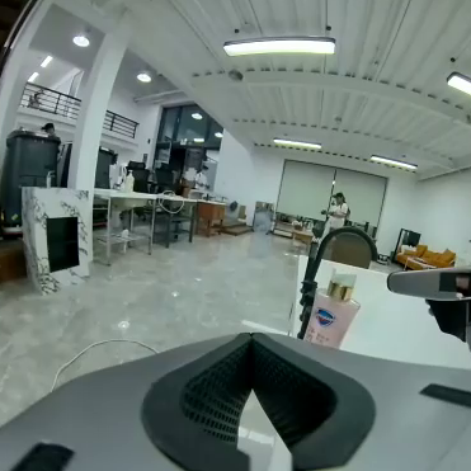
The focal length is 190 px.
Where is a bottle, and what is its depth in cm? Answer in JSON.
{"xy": [335, 309], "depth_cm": 25.9}
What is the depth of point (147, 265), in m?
2.014
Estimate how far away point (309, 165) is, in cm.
481.6
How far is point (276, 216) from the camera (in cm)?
524.2
